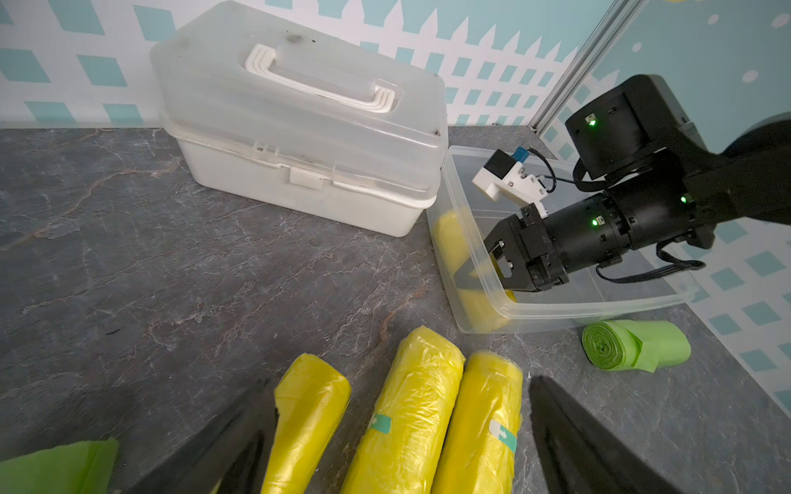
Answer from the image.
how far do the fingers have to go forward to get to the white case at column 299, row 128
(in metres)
Approximately 0.195 m.
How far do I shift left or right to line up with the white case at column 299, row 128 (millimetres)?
It's 87 mm left.
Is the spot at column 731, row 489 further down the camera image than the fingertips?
Yes.
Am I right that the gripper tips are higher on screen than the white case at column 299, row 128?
No.
